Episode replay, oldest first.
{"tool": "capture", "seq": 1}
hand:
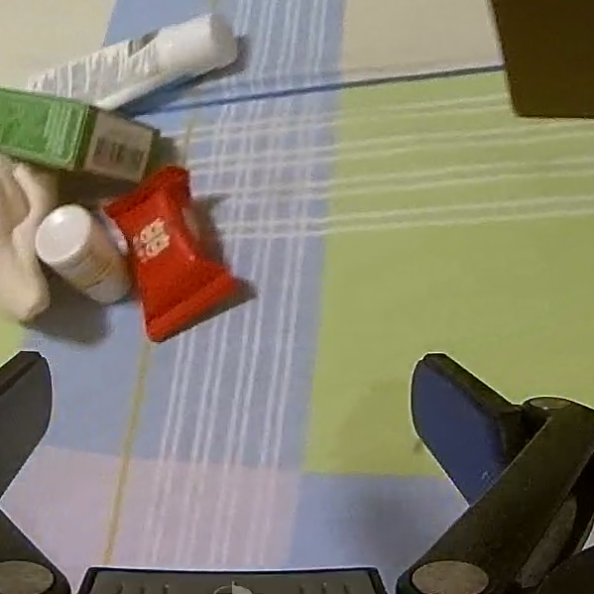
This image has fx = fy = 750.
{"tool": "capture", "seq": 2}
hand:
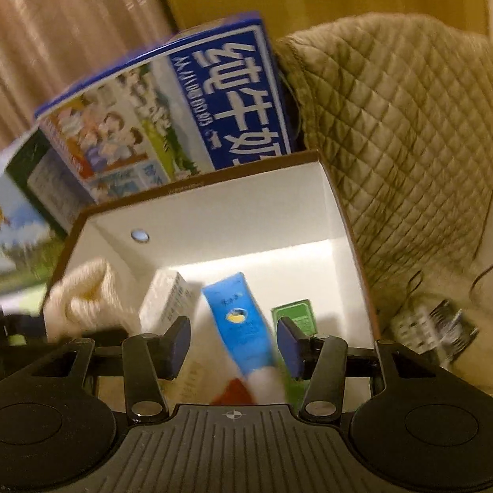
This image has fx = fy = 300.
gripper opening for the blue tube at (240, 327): 4.4 cm
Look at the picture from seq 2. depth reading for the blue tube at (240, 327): 26.6 cm
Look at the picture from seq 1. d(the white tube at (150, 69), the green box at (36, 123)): 6.8 cm
